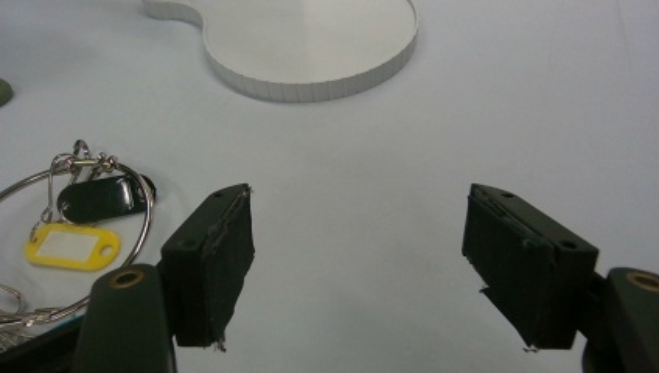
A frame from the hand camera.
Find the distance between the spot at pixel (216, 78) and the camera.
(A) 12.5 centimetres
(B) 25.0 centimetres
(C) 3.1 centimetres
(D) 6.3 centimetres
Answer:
B
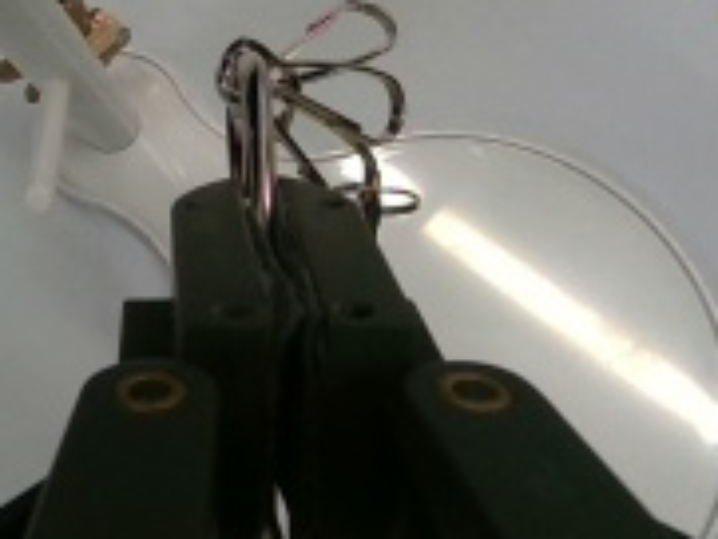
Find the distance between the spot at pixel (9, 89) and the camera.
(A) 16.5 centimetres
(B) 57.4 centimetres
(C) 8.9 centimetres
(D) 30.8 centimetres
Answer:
D
